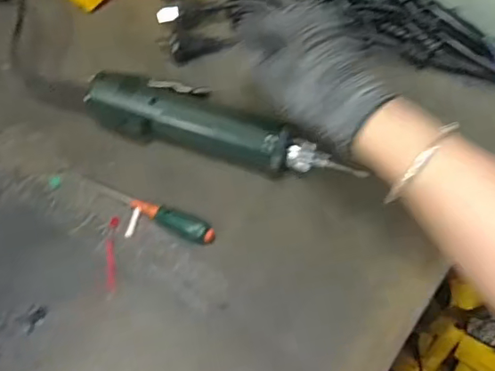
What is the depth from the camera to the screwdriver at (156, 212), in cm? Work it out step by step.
Opposite edges: (81, 176), (213, 241)
True size across the view ~ 12.4 cm
Size in the image = sqrt((213 - 81)**2 + (241 - 176)**2) = 147 px
Focal length ~ 530 px
Distance = focal length * true size / size in the image = 530 * 12.4 / 147 = 44.7 cm
